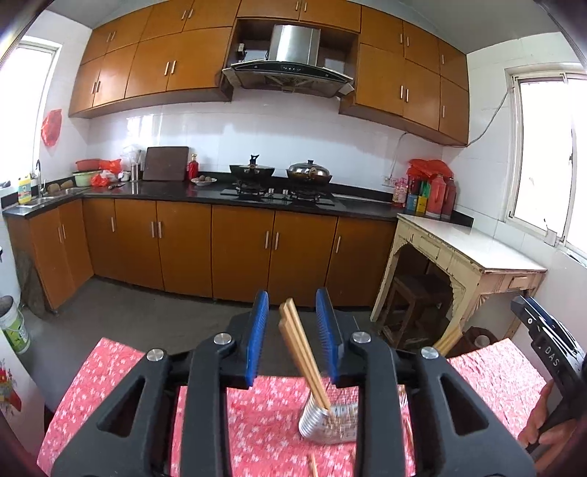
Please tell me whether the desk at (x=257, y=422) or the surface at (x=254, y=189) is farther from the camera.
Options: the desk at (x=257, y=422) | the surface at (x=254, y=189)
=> the surface at (x=254, y=189)
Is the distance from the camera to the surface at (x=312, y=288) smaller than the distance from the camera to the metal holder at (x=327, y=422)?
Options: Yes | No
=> No
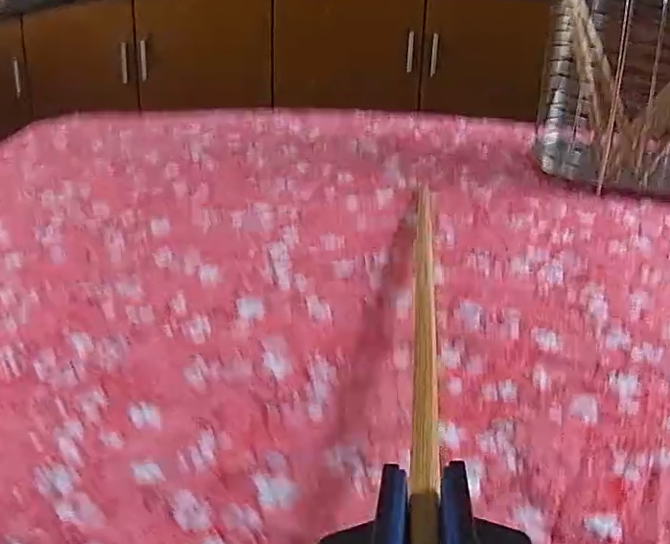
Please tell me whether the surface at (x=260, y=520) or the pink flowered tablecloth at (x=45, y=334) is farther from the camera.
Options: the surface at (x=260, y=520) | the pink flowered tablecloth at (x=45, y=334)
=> the pink flowered tablecloth at (x=45, y=334)
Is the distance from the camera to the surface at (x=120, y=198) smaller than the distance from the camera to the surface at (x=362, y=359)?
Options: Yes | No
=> No
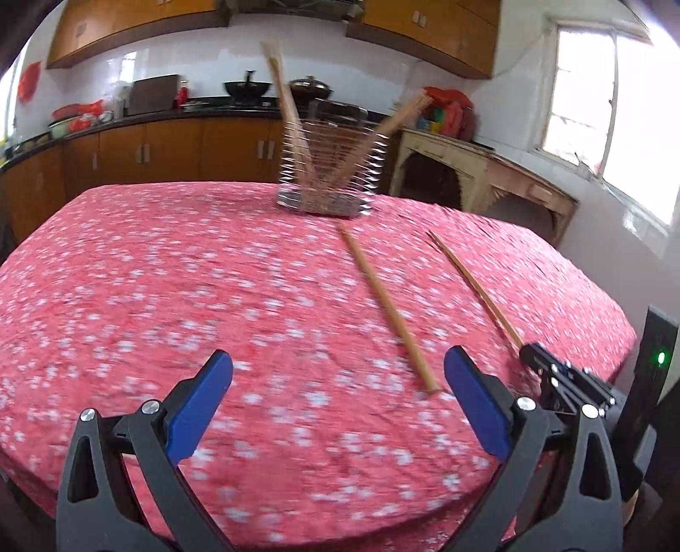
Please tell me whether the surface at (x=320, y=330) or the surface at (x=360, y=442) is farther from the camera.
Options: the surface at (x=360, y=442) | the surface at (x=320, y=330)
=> the surface at (x=320, y=330)
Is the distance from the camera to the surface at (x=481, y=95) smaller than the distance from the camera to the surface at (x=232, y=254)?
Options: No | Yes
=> No
